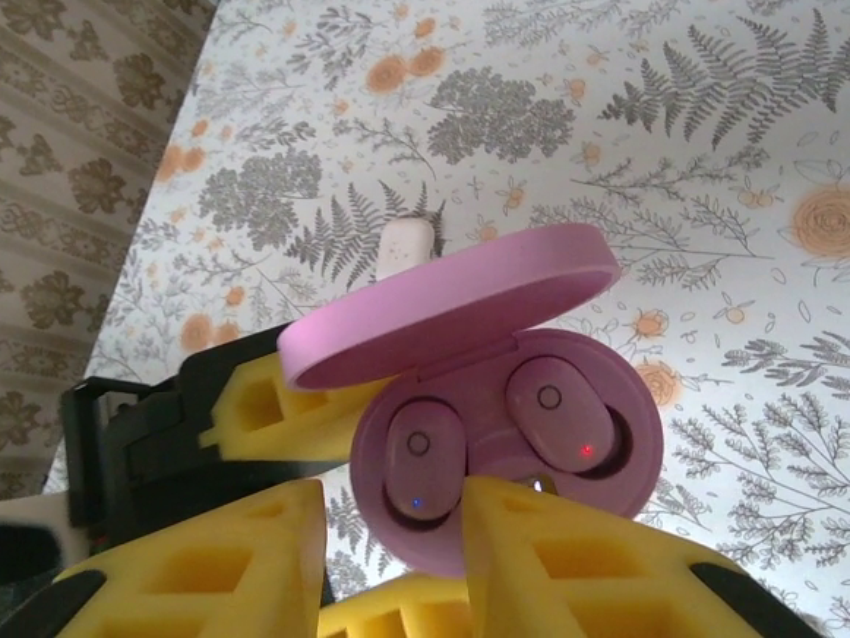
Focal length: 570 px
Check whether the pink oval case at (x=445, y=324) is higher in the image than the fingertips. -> yes
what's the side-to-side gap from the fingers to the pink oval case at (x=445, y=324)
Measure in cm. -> right: 0.8 cm
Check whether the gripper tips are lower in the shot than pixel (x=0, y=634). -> no
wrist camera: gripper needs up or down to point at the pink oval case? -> up
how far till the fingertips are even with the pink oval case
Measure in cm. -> approximately 0.7 cm
